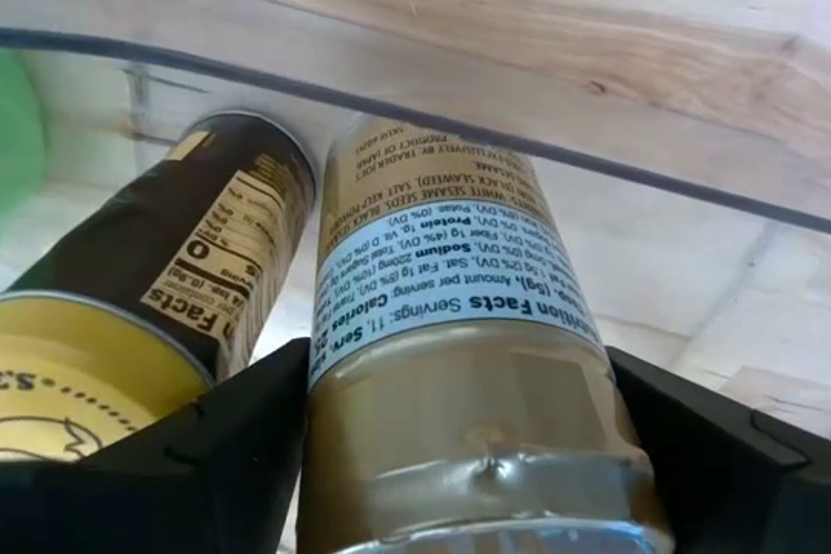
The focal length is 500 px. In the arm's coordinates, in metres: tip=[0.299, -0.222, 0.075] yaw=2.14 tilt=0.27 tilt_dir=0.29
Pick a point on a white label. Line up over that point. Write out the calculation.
White label: pixel (448, 308)
Spot straight below the gripper: (459, 194)
Error right in the image ≈ -0.003 m
Error up in the image ≈ 0.028 m (as if seen from straight overhead; perspective puts the point's pixel below the landing spot)
Image right, in the arm's axes = (cos(yaw), sin(yaw)) = (cos(2.14), sin(2.14)) = (-0.539, 0.842)
Image up, in the arm's axes = (-sin(yaw), cos(yaw)) = (-0.842, -0.539)
Move = error right × image right + error up × image up = -0.003 × (-0.539, 0.842) + 0.028 × (-0.842, -0.539) = (-0.022, -0.018) m
New position = tip + move = (0.299, -0.222) + (-0.022, -0.018) = (0.277, -0.240) m
Length of the move = √((-0.022)² + (-0.018)²) = 0.028 m
Lined up to begin with (within 0.02 m)? 0.028 ≥ 0.02, so no
